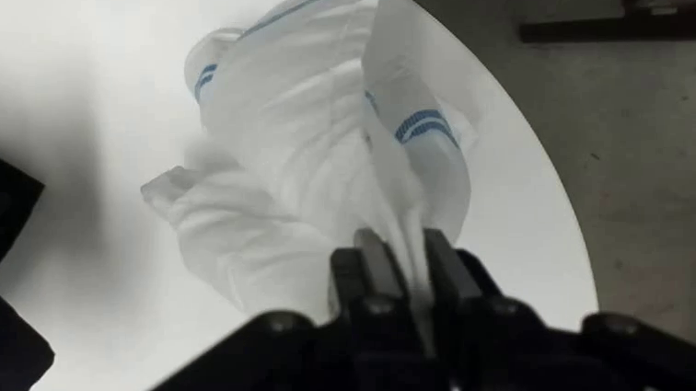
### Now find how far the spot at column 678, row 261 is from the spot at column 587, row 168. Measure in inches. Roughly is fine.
Best guess: 10 in.

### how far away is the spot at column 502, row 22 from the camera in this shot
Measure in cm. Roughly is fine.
I'd estimate 128 cm.

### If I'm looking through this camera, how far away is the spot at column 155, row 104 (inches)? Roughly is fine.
Looks like 22 in.

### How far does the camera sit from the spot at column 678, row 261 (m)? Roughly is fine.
1.40 m.

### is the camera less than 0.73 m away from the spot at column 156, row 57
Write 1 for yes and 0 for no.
1

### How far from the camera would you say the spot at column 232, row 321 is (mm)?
Its depth is about 605 mm.

